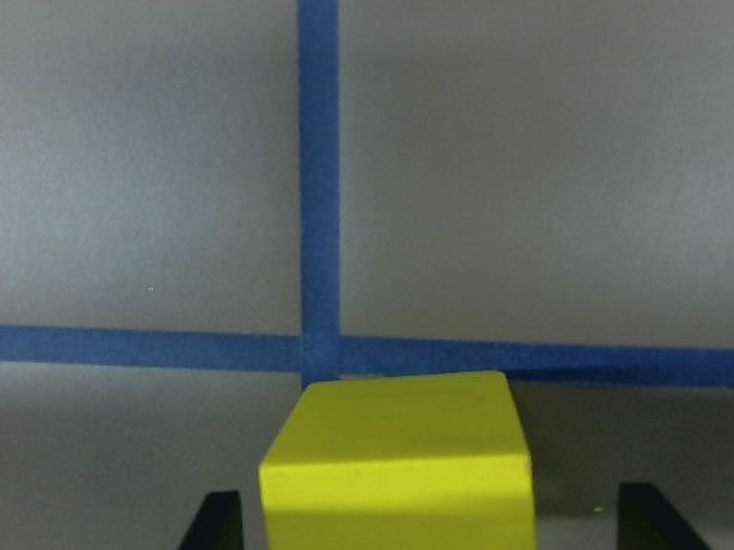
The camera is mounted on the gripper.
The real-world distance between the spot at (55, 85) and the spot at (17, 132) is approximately 1.6 centimetres.
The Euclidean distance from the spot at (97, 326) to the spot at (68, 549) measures 6.6 centimetres.
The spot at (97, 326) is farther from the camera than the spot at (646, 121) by 2.4 centimetres.
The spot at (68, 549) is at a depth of 18.9 centimetres.
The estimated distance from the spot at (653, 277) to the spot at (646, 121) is 3.7 centimetres.
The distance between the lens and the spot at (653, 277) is 15.9 centimetres.
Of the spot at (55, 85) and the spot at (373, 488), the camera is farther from the spot at (55, 85).
